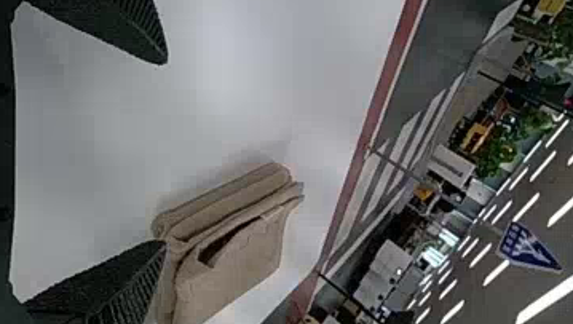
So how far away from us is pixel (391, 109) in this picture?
Around 349.1 centimeters.

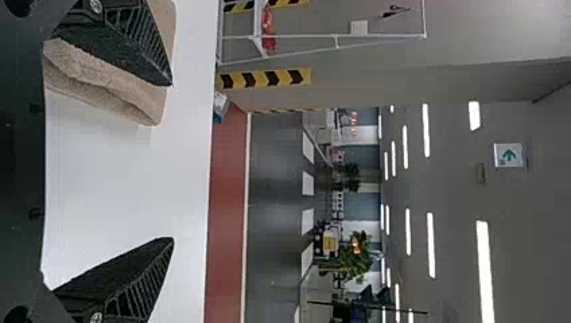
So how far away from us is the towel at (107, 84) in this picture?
Around 30.5 centimeters.

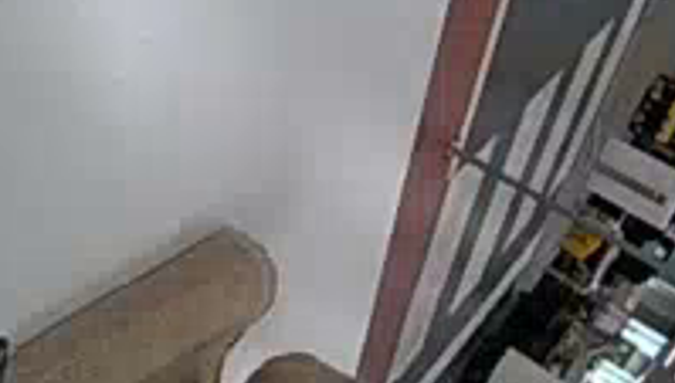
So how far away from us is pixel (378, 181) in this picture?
Around 61.3 centimeters.

